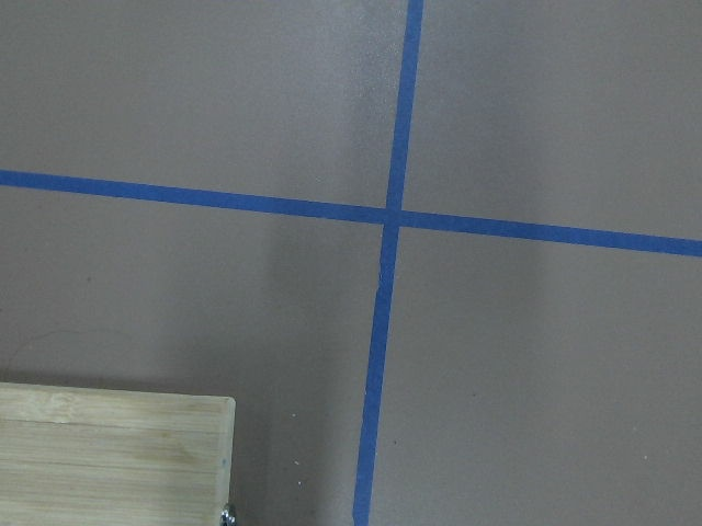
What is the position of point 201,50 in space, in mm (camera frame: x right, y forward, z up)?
(-100, 336, 140)

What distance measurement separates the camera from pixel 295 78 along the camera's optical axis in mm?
334

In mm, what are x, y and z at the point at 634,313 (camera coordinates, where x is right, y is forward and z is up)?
(178, 318, -33)

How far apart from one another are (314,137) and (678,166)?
236mm

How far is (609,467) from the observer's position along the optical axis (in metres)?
0.310

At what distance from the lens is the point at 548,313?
0.319 metres

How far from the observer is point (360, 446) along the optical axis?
0.312 m

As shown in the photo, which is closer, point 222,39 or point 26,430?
point 26,430

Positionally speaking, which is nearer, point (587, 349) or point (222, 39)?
point (587, 349)

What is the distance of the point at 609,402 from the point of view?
314mm

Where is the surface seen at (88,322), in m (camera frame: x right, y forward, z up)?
(-0.167, 0.321, -0.039)

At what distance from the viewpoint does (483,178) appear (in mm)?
327

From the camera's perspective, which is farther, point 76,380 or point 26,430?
point 76,380

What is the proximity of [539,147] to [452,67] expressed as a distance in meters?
0.077

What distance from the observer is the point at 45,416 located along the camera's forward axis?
0.976 feet

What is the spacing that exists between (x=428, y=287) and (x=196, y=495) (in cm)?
18.5

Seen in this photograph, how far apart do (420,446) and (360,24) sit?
0.905ft

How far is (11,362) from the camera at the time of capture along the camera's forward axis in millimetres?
319

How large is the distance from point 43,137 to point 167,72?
9.2 centimetres

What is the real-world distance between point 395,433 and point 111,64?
304mm

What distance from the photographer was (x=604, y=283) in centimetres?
32.0
